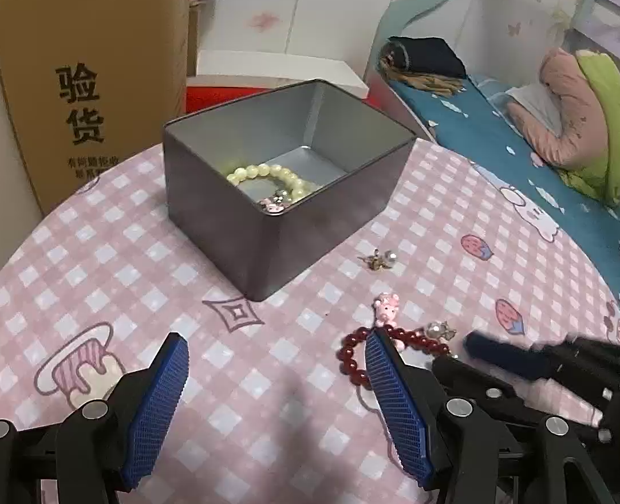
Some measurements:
How far off is the surface at column 508, row 151 from whoever took this picture in millimeters? 1141
Distance of the surface at column 362, row 44 from the lens in millimeters? 1384
Looking at this photo, what's the depth of the surface at column 501, row 386 in millimeters? 149
Kindly provide the distance between the surface at column 178, row 390 and the surface at column 362, row 44. I need it in millimeters. 1636
Distance of the surface at column 314, row 421 from the lens in millimeters? 161
I'd like the distance from the camera to the surface at column 30, row 57. I need it in millimeters. 517
Quick one: depth of the surface at column 178, row 390 in millimeters? 101
What's the distance from my viewpoint to the surface at column 158, row 62 in millimeters? 644
